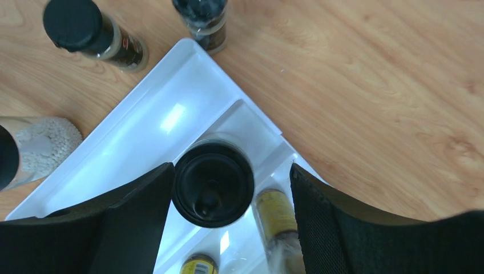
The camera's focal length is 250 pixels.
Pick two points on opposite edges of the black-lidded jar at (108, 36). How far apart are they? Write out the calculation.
Actual size ≈ 10.3 cm
Endpoints: (44, 13), (147, 50)
Size in the image = √((147 − 44)² + (50 − 13)²) = 109 px
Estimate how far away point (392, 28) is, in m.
0.279
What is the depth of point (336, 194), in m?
0.094
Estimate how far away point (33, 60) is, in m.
0.274
